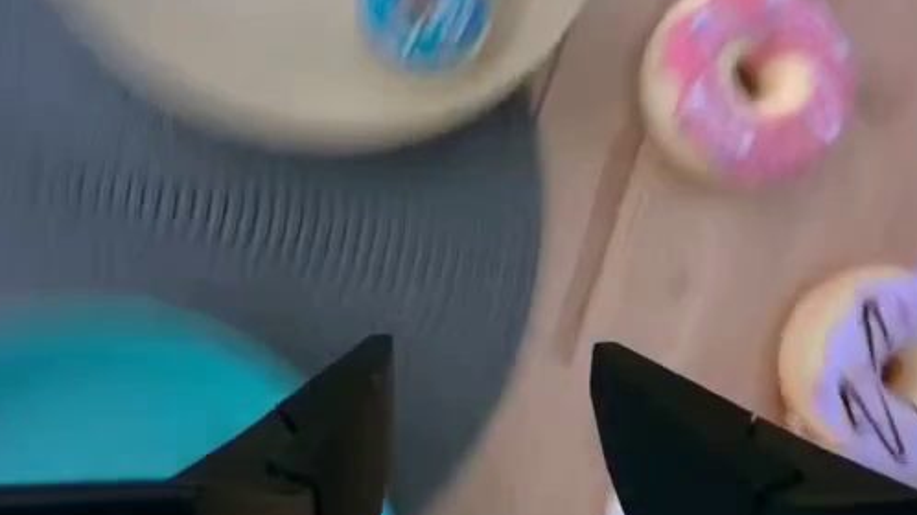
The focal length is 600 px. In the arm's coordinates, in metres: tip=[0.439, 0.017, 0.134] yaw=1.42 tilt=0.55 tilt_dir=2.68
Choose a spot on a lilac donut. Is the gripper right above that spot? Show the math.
Lilac donut: pixel (886, 359)
Where the gripper would land: (423, 369)
Error right in the image: about 0.174 m
Error up in the image: about 0.002 m
Image right, in the arm's axes = (cos(yaw), sin(yaw)) = (cos(1.42), sin(1.42)) = (0.150, 0.989)
Image up, in the arm's axes = (-sin(yaw), cos(yaw)) = (-0.989, 0.150)
Move = error right * image right + error up * image up = 0.174 * (0.150, 0.989) + 0.002 * (-0.989, 0.150) = (0.024, 0.172) m
Target = tip + move = (0.439, 0.017) + (0.024, 0.172) = (0.463, 0.189) m
Length of the move = sqrt(0.024^2 + 0.172^2) = 0.174 m
Lined up (within 0.02 m)? 0.174 >= 0.02, so no
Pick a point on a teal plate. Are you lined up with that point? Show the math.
Teal plate: pixel (67, 390)
Where the gripper would land: (423, 369)
Error right in the image: about -0.112 m
Error up in the image: about -0.006 m
Image right, in the arm's axes = (cos(yaw), sin(yaw)) = (cos(1.42), sin(1.42)) = (0.150, 0.989)
Image up, in the arm's axes = (-sin(yaw), cos(yaw)) = (-0.989, 0.150)
Move = error right * image right + error up * image up = -0.112 * (0.150, 0.989) + (-0.006) * (-0.989, 0.150) = (-0.011, -0.112) m
Target = tip + move = (0.439, 0.017) + (-0.011, -0.112) = (0.428, -0.095) m
Length of the move = sqrt((-0.011)^2 + (-0.112)^2) = 0.113 m
Lined up (within 0.02 m)? 0.113 >= 0.02, so no
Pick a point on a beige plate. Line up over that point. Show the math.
Beige plate: pixel (210, 6)
Where the gripper would land: (423, 369)
Error right in the image: about -0.076 m
Error up in the image: about 0.123 m
Image right, in the arm's axes = (cos(yaw), sin(yaw)) = (cos(1.42), sin(1.42)) = (0.150, 0.989)
Image up, in the arm's axes = (-sin(yaw), cos(yaw)) = (-0.989, 0.150)
Move = error right * image right + error up * image up = -0.076 * (0.150, 0.989) + 0.123 * (-0.989, 0.150) = (-0.133, -0.057) m
Target = tip + move = (0.439, 0.017) + (-0.133, -0.057) = (0.306, -0.040) m
Length of the move = sqrt((-0.133)^2 + (-0.057)^2) = 0.145 m
Lined up before the move (within 0.02 m)? 0.145 >= 0.02, so no
